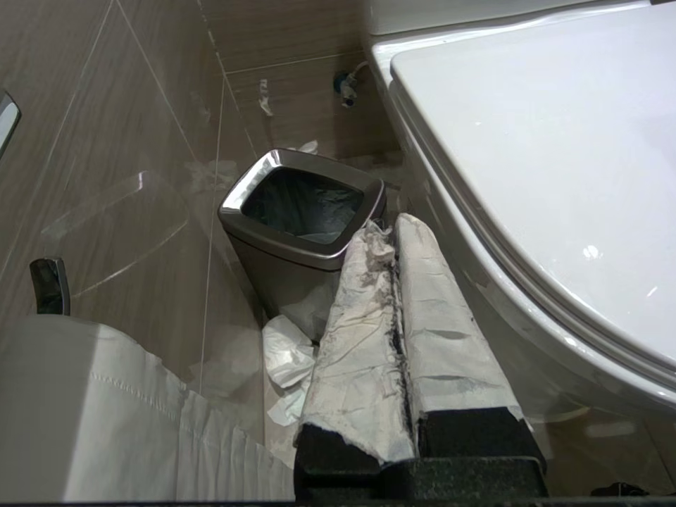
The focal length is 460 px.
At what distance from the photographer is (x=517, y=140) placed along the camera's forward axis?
0.502m

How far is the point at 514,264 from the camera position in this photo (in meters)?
0.431

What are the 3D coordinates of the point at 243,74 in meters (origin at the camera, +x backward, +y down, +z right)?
(-1.090, -0.421, -0.221)

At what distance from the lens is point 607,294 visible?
1.266 ft

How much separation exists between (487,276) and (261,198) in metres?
0.469

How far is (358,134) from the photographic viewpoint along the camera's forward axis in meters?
1.179

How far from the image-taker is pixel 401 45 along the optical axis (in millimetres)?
708

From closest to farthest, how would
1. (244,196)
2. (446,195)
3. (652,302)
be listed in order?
(652,302) → (446,195) → (244,196)

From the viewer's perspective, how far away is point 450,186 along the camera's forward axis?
0.515 meters

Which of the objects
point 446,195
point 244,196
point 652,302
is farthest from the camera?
point 244,196

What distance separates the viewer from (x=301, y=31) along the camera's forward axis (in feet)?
3.253

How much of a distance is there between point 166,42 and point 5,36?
401 millimetres

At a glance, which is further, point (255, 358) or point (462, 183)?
point (255, 358)

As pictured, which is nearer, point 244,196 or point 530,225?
point 530,225

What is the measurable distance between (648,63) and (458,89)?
9.04 inches

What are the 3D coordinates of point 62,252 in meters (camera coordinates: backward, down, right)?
(-0.357, -0.001, -0.212)

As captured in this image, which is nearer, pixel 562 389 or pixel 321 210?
pixel 562 389

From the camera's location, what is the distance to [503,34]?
2.055 feet

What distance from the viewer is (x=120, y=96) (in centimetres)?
51.0

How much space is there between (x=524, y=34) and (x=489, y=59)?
71 mm

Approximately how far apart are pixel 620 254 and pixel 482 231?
0.124 m

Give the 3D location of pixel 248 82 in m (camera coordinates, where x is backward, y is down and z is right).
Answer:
(-1.107, -0.410, -0.211)

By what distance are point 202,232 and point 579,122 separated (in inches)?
20.75
